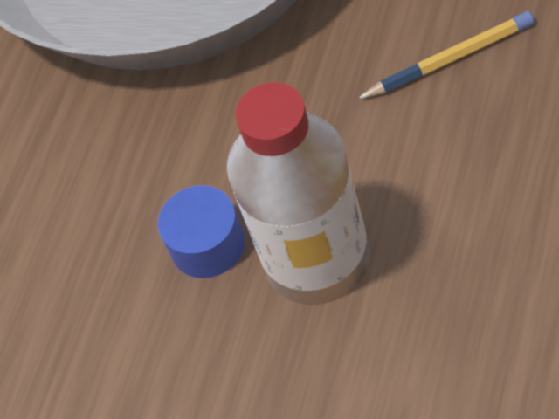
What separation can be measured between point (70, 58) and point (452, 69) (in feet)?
0.716

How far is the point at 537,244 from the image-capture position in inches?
27.71

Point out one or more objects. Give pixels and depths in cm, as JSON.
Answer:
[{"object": "pencil", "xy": [452, 54], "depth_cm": 76.4}]

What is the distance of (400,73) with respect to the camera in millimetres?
764

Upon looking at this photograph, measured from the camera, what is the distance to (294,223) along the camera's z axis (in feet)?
2.108

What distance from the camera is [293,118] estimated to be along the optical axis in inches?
24.06

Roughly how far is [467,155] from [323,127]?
12.5 cm

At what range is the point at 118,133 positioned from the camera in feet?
2.580

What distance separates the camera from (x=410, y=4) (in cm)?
79.6

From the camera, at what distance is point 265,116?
61.4cm

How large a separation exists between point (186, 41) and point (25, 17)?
123 mm

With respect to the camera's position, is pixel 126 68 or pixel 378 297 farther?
pixel 126 68

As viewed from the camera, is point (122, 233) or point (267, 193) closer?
point (267, 193)

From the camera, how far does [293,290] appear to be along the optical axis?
0.700 meters

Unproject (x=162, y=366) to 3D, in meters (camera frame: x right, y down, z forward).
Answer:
(-0.058, 0.077, 0.706)

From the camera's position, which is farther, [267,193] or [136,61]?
[136,61]

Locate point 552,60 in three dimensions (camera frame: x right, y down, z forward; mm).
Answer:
(144, -79, 760)

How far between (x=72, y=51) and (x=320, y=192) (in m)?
0.198
